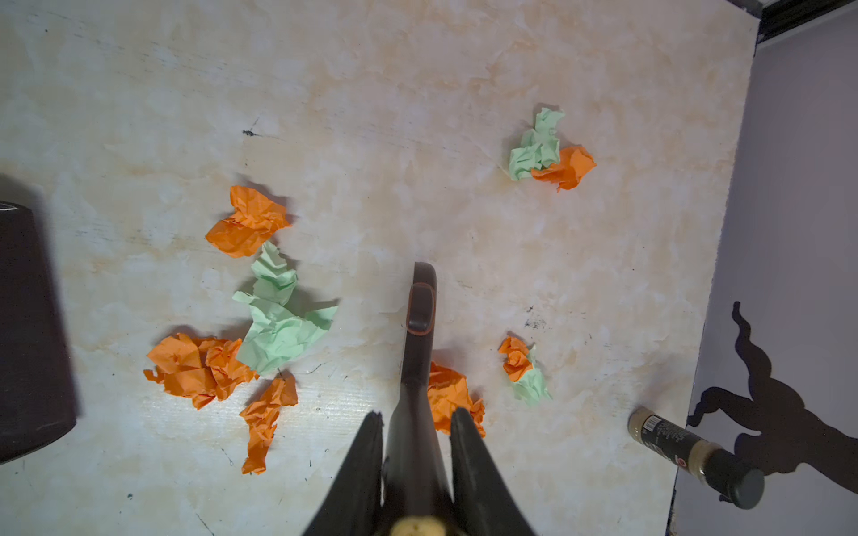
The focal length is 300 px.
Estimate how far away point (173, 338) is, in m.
0.241
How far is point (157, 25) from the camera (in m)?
0.231
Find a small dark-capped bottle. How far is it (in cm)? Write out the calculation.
Location: (719, 470)
Edge pixels: (686, 471), (706, 441)
Apparent span = √((706 - 686)² + (471 - 441)²) = 36 px
Real span ≈ 3.6 cm
Distance = focal length × real span / apparent span = 300 × 3.6 / 36 = 30.0 cm
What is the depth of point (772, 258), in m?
0.400
